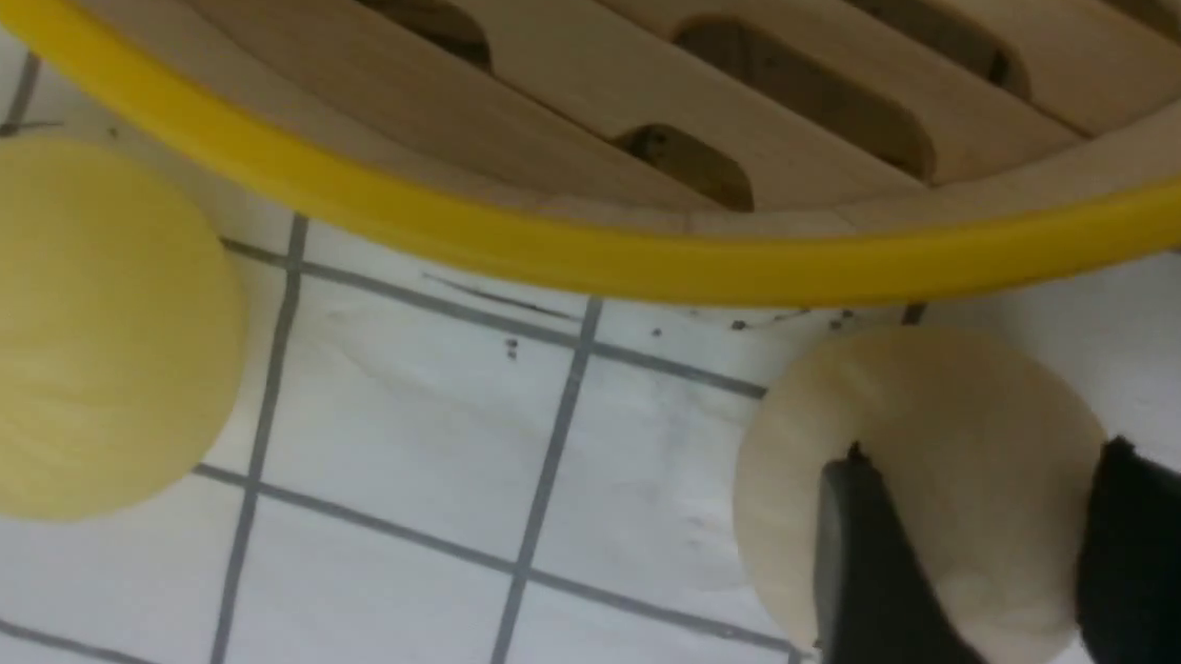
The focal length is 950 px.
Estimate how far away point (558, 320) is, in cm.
15.2
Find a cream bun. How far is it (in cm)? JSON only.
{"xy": [964, 413], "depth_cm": 11.9}
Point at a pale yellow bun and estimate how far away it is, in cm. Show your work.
Location: (60, 327)
Edges: (80, 140), (80, 518)
Size in the image = 518 - 140 = 378 px
Actual size ~ 5.0 cm
Depth = focal length * actual size / size in the image = 950 * 5.0 / 378 = 12.6 cm
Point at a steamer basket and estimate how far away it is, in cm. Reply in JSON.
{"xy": [544, 258], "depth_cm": 8.8}
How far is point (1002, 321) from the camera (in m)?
0.14
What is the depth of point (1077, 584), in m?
0.12
